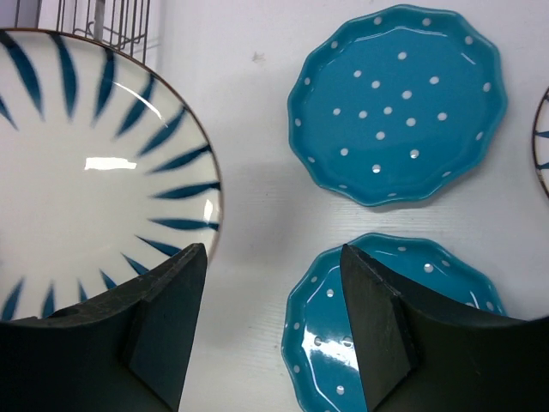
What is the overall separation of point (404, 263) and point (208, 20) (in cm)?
39.4

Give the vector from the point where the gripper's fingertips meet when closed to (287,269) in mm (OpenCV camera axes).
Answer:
(17, 48, 209)

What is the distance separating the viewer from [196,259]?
0.434 ft

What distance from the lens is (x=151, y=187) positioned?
22.7cm

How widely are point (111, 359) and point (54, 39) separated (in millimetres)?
212

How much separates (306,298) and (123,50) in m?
0.452

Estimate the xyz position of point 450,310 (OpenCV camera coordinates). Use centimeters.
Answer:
(4.0, 2.4, 7.5)

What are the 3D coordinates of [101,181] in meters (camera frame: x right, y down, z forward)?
(-0.113, -0.015, 0.224)

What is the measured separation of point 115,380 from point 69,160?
7.58 inches

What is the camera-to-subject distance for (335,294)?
12.79 inches

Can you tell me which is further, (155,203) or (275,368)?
(275,368)

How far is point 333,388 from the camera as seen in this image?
314 millimetres

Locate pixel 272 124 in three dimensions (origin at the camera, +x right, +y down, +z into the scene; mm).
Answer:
(1, -93, 390)

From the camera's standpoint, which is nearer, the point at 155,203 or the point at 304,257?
the point at 155,203

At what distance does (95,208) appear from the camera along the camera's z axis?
22.7 centimetres

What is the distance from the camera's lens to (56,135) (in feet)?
0.704

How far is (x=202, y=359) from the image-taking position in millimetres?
387

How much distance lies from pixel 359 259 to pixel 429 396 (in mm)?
56

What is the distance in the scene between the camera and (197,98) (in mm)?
442

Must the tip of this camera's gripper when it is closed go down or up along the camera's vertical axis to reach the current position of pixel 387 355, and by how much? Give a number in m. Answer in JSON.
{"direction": "down", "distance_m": 0.019}

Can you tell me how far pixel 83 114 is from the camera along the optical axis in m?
0.214

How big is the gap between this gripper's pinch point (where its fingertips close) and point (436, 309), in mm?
82

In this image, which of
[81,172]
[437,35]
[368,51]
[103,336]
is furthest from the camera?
[368,51]

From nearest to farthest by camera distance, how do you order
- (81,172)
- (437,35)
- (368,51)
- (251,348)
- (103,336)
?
1. (103,336)
2. (81,172)
3. (437,35)
4. (368,51)
5. (251,348)

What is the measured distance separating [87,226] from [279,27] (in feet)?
1.037

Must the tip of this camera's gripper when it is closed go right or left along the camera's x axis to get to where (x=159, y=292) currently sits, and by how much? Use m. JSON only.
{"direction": "left", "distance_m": 0.031}

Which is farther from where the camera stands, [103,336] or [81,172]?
[81,172]
